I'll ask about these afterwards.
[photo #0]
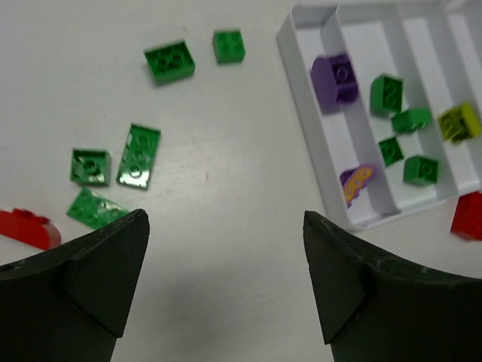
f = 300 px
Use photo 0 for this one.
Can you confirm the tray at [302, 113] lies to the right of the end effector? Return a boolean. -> True
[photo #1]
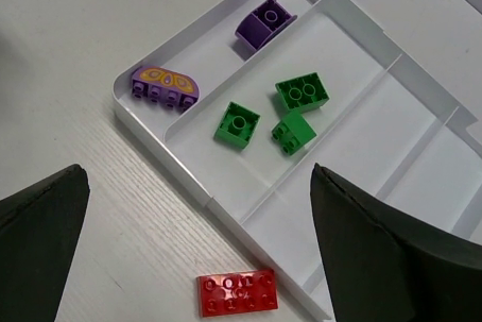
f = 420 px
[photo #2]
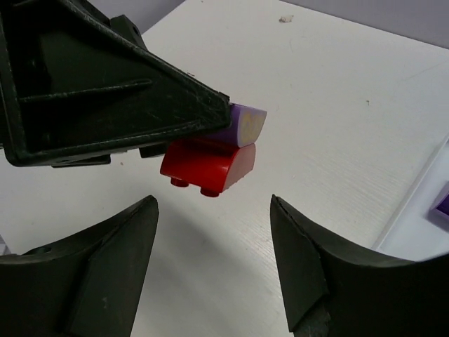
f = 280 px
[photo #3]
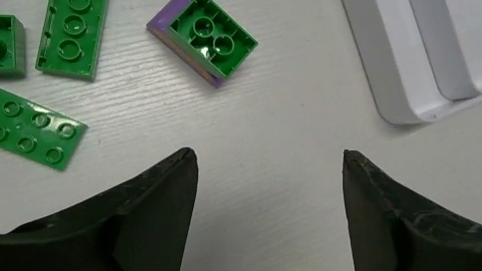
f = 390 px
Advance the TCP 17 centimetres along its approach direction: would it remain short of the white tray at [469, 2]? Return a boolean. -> True
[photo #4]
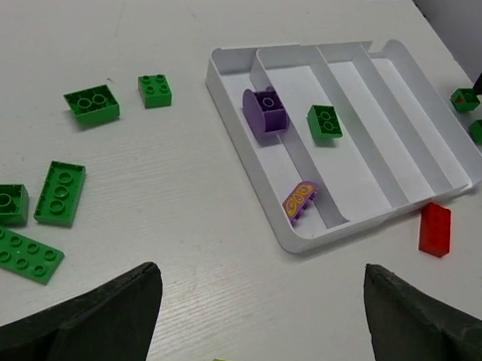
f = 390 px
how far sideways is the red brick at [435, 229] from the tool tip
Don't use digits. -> Twenty-one centimetres right
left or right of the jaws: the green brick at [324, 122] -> Right
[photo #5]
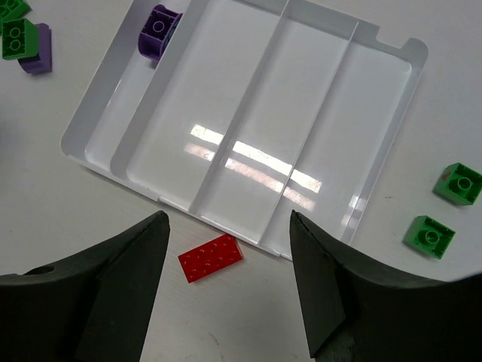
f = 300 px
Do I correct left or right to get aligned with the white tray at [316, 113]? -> Right
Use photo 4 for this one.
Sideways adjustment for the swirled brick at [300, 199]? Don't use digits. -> Three centimetres right
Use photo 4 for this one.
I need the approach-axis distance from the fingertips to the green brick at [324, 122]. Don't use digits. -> Thirty-four centimetres
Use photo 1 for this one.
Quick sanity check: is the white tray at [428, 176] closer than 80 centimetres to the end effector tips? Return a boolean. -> True
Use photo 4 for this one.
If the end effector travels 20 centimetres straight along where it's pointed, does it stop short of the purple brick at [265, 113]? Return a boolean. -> True
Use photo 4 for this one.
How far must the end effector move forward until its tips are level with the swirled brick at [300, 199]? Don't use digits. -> Twenty-one centimetres
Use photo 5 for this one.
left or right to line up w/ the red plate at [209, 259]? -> Left
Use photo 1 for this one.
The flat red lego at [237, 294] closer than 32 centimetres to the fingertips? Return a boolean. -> True
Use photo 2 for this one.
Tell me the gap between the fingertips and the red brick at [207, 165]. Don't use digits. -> Three centimetres
